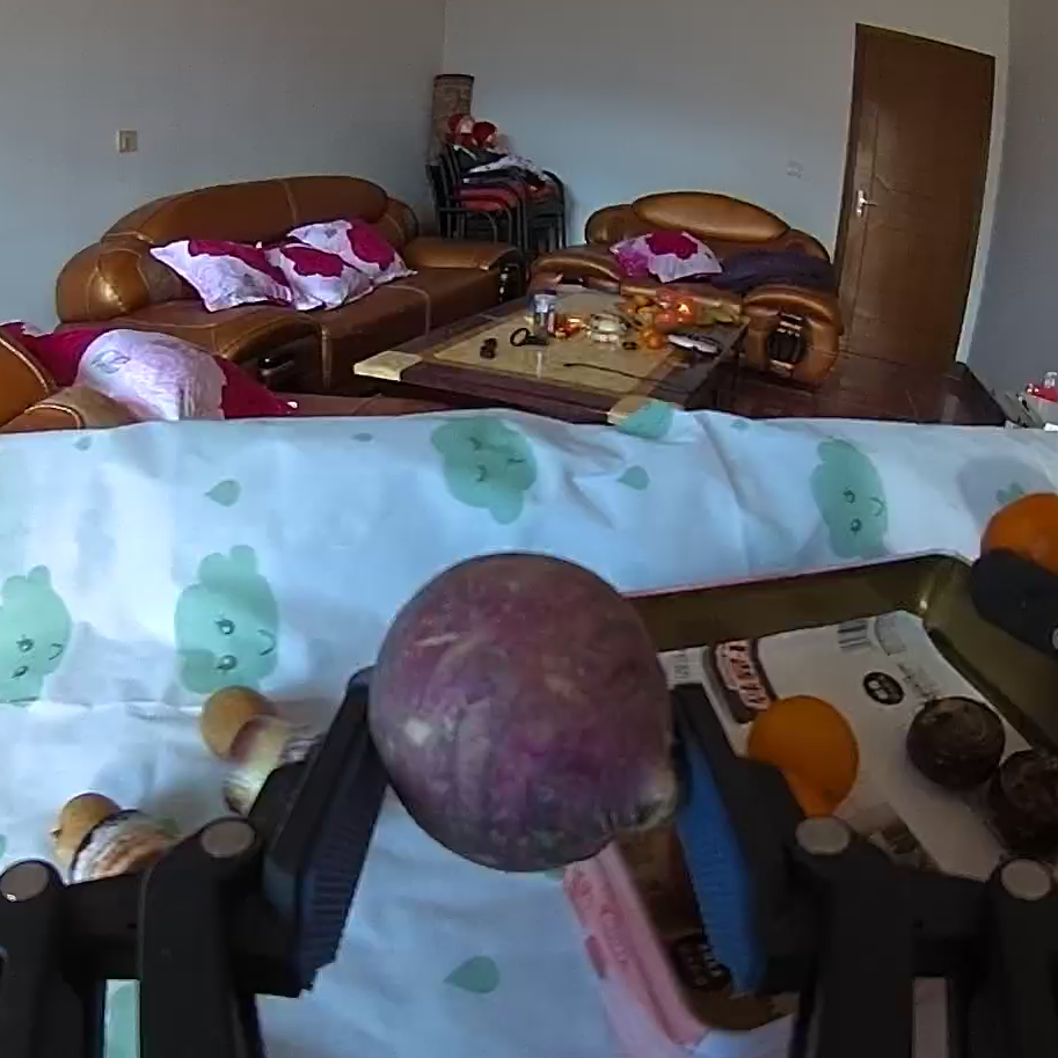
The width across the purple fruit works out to 40 mm.
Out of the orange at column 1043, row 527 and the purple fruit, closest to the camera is the purple fruit.
